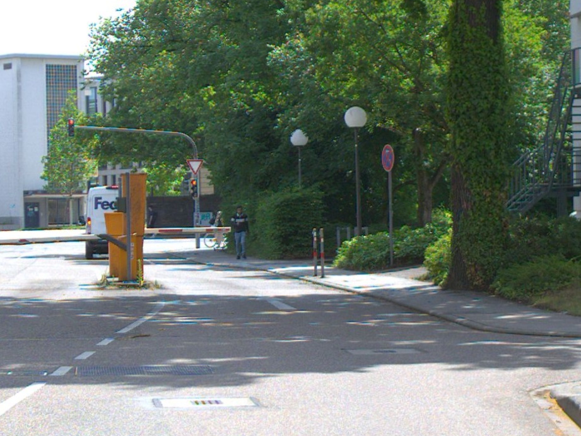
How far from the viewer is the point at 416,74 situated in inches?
2238

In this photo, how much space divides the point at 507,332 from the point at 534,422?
10626mm

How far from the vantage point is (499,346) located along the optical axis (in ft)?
76.0

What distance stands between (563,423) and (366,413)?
1573mm

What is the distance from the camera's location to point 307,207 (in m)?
65.5

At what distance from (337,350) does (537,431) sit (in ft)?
25.3

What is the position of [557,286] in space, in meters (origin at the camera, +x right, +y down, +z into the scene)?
(3.92, 0.99, 31.98)

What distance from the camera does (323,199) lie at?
65.6 meters

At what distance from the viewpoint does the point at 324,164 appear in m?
71.4

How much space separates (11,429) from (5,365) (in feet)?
19.9

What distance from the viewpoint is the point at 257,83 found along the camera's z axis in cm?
7654

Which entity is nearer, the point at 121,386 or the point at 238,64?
the point at 121,386

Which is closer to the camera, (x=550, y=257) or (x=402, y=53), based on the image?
(x=550, y=257)

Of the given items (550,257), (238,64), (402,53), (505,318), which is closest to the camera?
(505,318)

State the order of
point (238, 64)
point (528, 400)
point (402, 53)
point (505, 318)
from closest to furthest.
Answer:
point (528, 400)
point (505, 318)
point (402, 53)
point (238, 64)

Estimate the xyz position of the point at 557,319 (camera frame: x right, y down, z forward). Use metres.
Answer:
(3.37, 1.27, 27.57)

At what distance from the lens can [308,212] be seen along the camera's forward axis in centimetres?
6557

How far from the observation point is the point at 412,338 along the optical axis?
81.3ft

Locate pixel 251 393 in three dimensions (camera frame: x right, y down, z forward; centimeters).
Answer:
(-32, 143, 1781)

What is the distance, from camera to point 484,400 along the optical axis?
56.6 ft

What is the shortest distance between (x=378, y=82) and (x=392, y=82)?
2.06 ft

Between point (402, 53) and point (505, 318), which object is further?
point (402, 53)

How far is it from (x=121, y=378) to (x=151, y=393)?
1324mm
